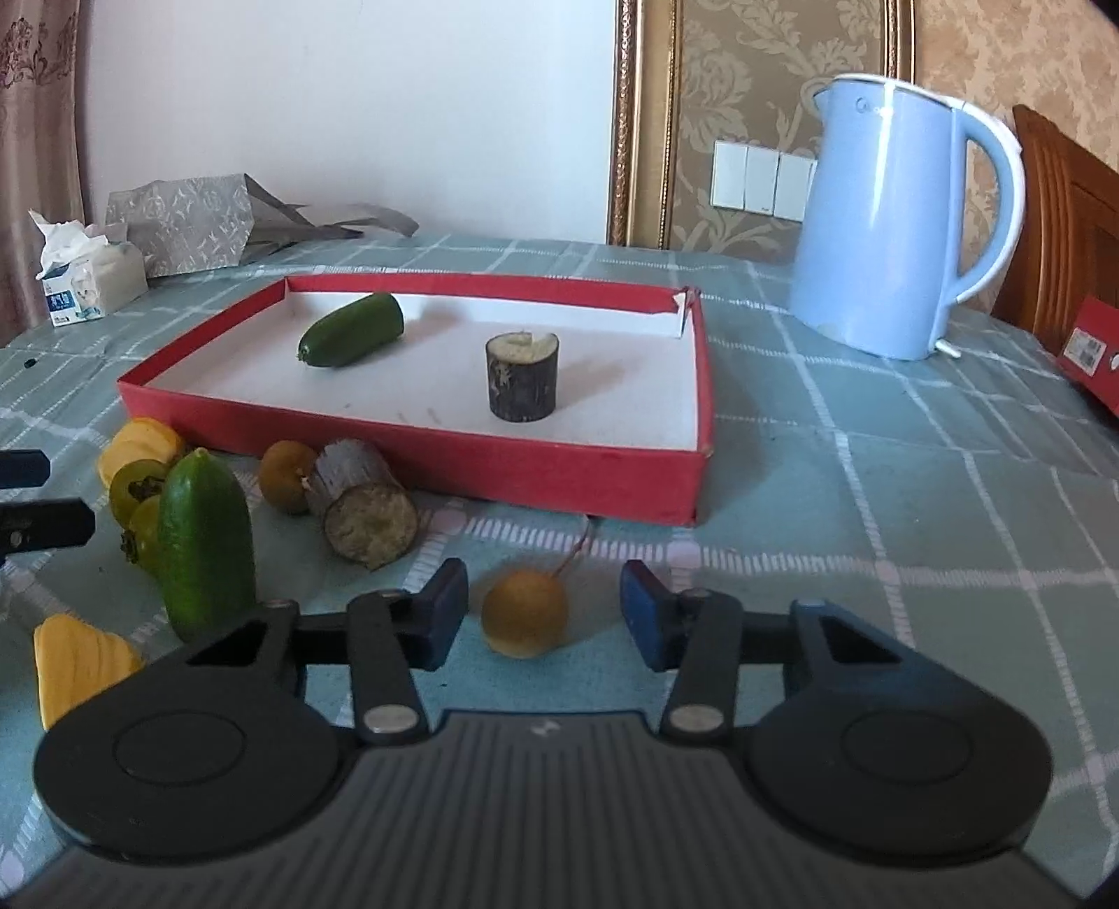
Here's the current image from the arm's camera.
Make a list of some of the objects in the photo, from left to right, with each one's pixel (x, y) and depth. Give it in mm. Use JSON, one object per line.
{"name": "yellow fruit", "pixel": [141, 438], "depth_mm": 200}
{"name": "gray patterned bag", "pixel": [189, 225], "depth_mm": 510}
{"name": "green cucumber", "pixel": [207, 579], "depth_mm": 127}
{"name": "yellow fruit", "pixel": [284, 466], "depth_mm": 190}
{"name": "green cucumber", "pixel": [350, 333], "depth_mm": 295}
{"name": "yellow fruit", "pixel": [524, 615], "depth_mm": 140}
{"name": "red and white box", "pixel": [628, 435], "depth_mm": 246}
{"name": "light blue electric kettle", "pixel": [875, 266], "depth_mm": 338}

